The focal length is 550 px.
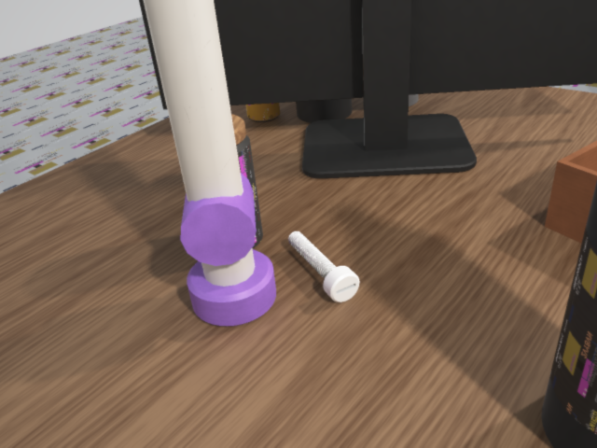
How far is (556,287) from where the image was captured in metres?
0.495

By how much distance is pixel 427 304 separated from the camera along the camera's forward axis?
19.27 inches

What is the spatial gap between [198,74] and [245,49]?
337mm

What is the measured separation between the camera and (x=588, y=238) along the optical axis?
29.7cm

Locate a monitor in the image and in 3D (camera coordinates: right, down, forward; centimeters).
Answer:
(407, 63), at (13.0, -19.3, 66.7)

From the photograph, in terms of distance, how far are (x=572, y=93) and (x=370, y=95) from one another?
37.9 cm

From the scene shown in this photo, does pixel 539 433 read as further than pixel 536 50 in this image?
No

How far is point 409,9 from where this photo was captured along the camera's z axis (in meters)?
0.634

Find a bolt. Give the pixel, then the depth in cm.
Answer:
(335,277), 48.6 cm

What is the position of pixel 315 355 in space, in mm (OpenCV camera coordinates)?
(14, 107, 450)

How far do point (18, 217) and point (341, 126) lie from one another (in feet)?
1.474

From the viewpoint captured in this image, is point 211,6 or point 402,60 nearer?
point 211,6

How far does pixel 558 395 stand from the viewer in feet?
1.143

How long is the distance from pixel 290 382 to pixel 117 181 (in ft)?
1.414

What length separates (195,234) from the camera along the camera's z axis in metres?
0.435

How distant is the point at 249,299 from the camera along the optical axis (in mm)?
472

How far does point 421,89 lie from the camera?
710 mm

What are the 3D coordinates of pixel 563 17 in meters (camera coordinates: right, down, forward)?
(0.312, -0.243, 0.654)
